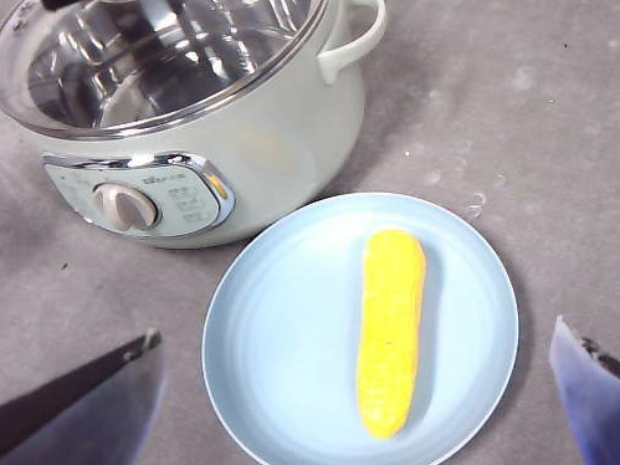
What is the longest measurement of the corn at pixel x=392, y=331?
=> Looks like 13 centimetres.
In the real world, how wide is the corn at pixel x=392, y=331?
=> The corn at pixel x=392, y=331: about 4 centimetres.
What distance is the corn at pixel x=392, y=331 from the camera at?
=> Roughly 33 centimetres.
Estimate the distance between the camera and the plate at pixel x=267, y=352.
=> About 37 centimetres from the camera.
